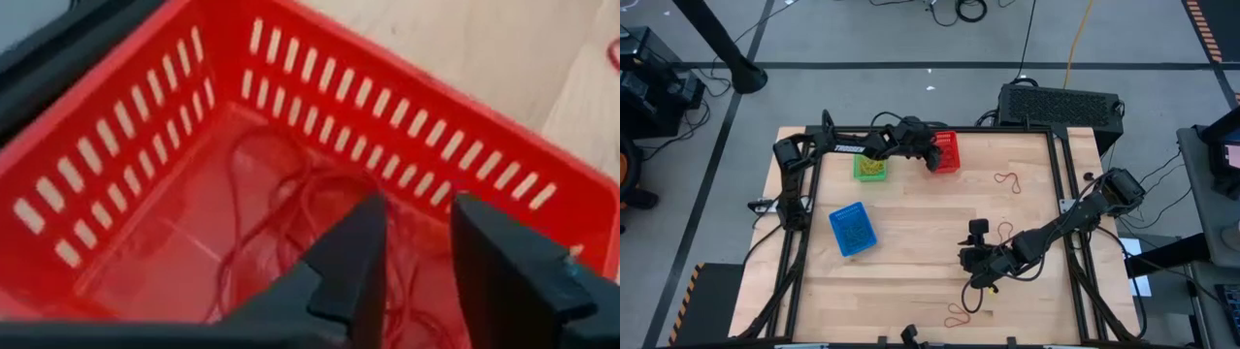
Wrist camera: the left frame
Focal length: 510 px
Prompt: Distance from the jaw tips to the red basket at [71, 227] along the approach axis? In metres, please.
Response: 0.030 m.

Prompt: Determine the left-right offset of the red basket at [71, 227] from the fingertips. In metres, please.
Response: 0.097 m to the left.

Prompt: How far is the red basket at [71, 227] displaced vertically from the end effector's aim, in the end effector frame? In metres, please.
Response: 0.018 m down.

